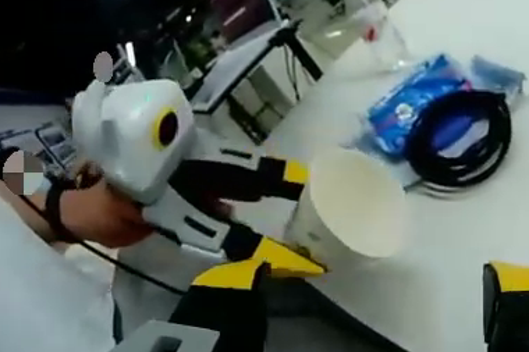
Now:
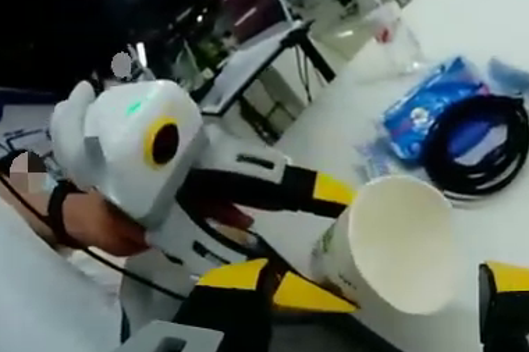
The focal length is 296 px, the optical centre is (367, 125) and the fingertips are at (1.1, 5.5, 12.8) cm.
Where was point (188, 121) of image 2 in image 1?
[184, 113]
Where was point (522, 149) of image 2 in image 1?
[504, 142]
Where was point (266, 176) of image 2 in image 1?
[246, 164]
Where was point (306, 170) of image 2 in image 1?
[280, 160]
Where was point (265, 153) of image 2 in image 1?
[246, 148]
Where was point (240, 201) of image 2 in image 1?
[228, 191]
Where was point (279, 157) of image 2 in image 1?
[255, 150]
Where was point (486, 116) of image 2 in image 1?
[468, 111]
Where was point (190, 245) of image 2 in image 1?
[182, 219]
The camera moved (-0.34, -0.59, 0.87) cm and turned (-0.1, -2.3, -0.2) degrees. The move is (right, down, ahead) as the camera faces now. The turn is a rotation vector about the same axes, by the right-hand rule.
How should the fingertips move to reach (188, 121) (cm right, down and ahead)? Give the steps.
Same point in image 1: (184, 113)
Lens distortion: too large to triangulate
Depth ≈ 14.0 cm
Right of the camera ≈ -9.8 cm
Down from the camera ≈ -0.2 cm
From the fingertips = (right, down, depth) − fingertips = (-9.8, -0.2, 14.0) − (1.1, 5.5, 12.8) = (-10.9, -5.7, 1.2) cm
If I closed now, would that point be between the fingertips? no
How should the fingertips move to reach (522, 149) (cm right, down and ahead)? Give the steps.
Same point in image 1: (504, 142)
Lens distortion: too large to triangulate
Depth ≈ 23.7 cm
Right of the camera ≈ 13.8 cm
Down from the camera ≈ 2.1 cm
From the fingertips = (right, down, depth) − fingertips = (13.8, 2.1, 23.7) − (1.1, 5.5, 12.8) = (12.7, -3.4, 10.9) cm
If I closed now, would that point be between the fingertips? no
